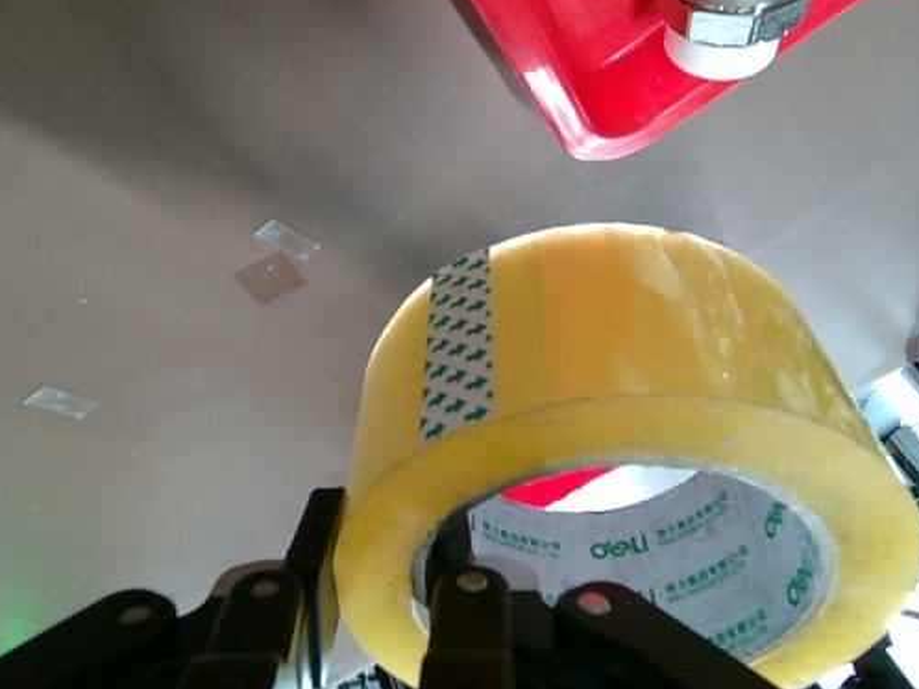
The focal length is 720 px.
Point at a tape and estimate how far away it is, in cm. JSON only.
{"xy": [646, 351], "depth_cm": 11.8}
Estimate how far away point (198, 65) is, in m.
0.220
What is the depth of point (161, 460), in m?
0.402
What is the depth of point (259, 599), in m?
0.114
